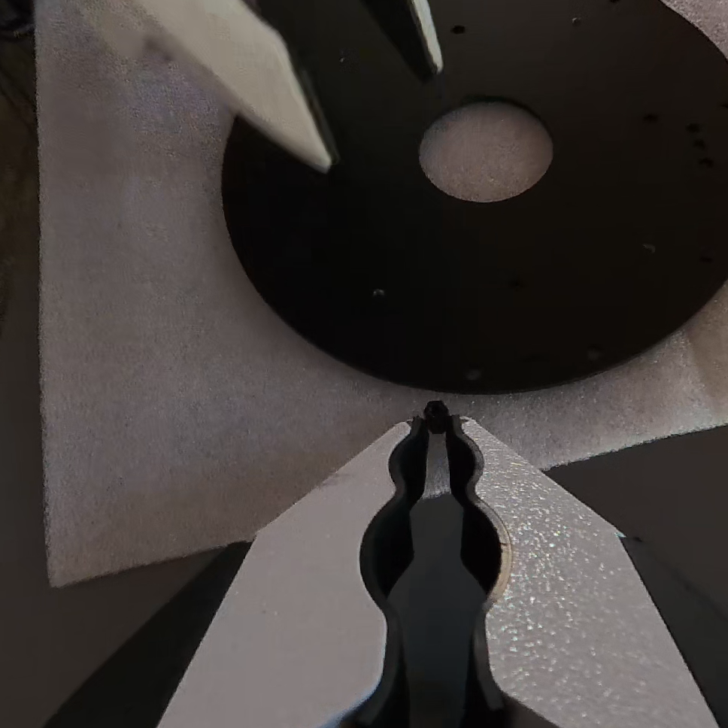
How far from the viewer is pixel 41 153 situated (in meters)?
0.229

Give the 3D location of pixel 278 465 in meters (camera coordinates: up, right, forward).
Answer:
(-0.028, -0.021, 0.159)

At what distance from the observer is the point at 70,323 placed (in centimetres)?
19.4

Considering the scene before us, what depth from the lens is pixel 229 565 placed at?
0.297ft

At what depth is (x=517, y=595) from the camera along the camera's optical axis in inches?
3.09

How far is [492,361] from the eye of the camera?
0.159 metres

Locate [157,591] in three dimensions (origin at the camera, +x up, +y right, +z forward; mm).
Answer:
(-58, -50, 150)

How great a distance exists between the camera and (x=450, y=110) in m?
0.204

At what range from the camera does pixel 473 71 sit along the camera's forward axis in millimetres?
209

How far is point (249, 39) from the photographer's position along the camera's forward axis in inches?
6.12

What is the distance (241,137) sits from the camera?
21.2 cm

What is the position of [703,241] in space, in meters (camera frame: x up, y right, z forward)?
(0.032, 0.095, 0.165)
